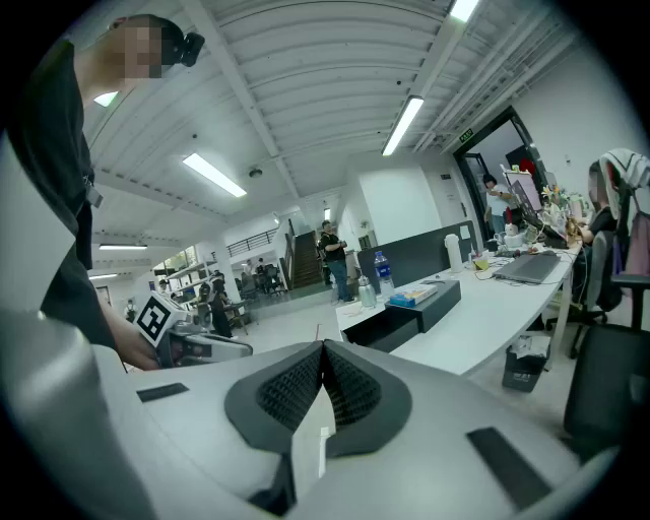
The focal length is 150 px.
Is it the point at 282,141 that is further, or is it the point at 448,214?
the point at 448,214

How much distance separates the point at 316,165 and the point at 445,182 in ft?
9.332

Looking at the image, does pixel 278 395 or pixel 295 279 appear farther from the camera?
pixel 295 279

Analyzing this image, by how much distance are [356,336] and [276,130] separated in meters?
2.497

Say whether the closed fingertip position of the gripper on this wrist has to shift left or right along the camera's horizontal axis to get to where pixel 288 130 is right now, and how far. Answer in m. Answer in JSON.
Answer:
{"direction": "left", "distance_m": 0.506}

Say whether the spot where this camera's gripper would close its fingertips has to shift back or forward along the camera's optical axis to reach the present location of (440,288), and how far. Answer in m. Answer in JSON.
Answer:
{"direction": "forward", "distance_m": 0.323}

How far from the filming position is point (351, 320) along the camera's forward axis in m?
0.586

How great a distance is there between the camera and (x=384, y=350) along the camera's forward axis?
324 millimetres

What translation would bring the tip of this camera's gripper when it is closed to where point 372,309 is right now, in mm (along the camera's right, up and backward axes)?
(209, -144, -529)

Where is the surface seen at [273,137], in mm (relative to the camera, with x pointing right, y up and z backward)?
(-739, 1804, -1761)

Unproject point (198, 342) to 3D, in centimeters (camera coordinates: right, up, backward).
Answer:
(-18.2, -11.3, -16.8)

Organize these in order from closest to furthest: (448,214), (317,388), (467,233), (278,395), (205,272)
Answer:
(278,395), (317,388), (467,233), (448,214), (205,272)

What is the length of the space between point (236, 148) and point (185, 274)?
3596 millimetres

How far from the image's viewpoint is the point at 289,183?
114.58 inches

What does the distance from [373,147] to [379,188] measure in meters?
0.865

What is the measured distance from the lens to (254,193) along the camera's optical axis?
3.060 metres

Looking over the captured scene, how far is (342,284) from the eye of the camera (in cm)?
298.3

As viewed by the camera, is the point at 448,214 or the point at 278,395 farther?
the point at 448,214

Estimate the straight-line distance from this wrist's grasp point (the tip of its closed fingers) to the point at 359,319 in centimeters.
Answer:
51.5

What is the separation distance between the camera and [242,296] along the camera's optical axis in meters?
3.840

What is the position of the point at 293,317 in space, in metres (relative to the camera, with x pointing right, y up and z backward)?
(-0.740, -1.219, -3.346)

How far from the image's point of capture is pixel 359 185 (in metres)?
2.699

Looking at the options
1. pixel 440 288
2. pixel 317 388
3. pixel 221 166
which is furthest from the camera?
pixel 221 166

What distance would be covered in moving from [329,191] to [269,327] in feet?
11.604

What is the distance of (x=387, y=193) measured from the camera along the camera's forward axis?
2623 mm

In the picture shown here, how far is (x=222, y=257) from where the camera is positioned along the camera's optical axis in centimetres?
362.1

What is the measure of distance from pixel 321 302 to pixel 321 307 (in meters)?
0.230
